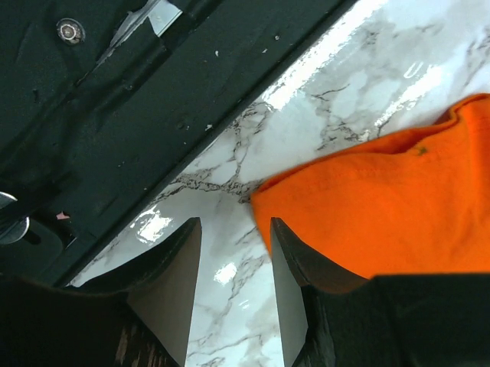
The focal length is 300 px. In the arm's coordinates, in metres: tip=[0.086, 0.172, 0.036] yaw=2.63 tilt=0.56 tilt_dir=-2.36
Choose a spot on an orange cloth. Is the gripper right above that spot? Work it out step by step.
Orange cloth: pixel (396, 202)
Spot straight below the gripper: (228, 203)
Error right in the picture ~ 0.106 m
Error up in the picture ~ -0.007 m
Picture right, in the arm's axes = (cos(yaw), sin(yaw)) = (cos(2.63), sin(2.63)) = (-0.872, 0.490)
Picture up, in the arm's axes = (-sin(yaw), cos(yaw)) = (-0.490, -0.872)
Move = error right * picture right + error up * picture up = 0.106 * (-0.872, 0.490) + (-0.007) * (-0.490, -0.872) = (-0.089, 0.058) m
New position = tip + move = (0.086, 0.172) + (-0.089, 0.058) = (-0.003, 0.230) m
Distance to move = sqrt((-0.089)**2 + 0.058**2) = 0.106 m
Lined up (within 0.02 m)? 0.106 >= 0.02, so no
